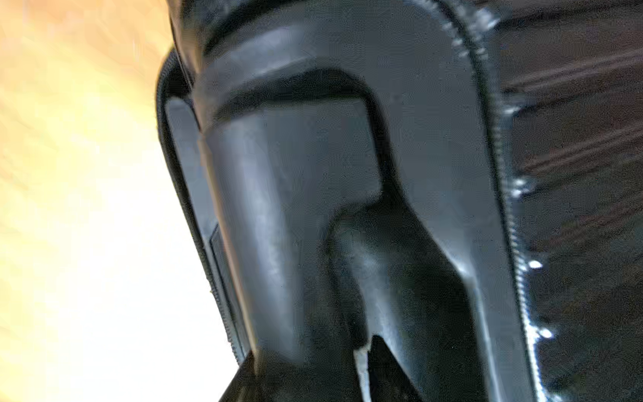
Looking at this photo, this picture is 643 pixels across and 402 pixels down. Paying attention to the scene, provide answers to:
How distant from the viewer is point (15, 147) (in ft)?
0.601

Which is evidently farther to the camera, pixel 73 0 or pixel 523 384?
pixel 73 0

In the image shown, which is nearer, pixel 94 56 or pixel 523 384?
pixel 523 384

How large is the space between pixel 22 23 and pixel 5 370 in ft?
0.813

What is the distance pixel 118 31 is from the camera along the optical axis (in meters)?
0.208

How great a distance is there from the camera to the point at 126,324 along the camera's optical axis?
0.202 m

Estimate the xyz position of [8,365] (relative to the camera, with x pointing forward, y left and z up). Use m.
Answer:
(0.176, 0.231, -0.113)

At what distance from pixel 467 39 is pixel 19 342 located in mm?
315

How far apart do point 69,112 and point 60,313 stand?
14.9 cm

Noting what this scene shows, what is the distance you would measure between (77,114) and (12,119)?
0.042 meters

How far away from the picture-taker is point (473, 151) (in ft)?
0.224

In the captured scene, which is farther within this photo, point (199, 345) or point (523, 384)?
point (199, 345)

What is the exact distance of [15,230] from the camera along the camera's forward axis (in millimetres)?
181

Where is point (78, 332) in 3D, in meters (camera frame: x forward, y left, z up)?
(0.191, 0.191, -0.097)

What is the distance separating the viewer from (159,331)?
20.9cm

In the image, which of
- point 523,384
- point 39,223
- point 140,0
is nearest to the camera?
point 523,384

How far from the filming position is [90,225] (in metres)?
0.197

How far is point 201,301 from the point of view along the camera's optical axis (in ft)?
0.725

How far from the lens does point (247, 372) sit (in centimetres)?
7.4

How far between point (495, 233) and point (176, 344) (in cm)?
24.6

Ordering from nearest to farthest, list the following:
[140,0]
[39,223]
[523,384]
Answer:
[523,384]
[39,223]
[140,0]

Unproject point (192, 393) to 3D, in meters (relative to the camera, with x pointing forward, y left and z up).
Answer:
(0.216, 0.111, -0.155)

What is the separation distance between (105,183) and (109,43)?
0.111 m
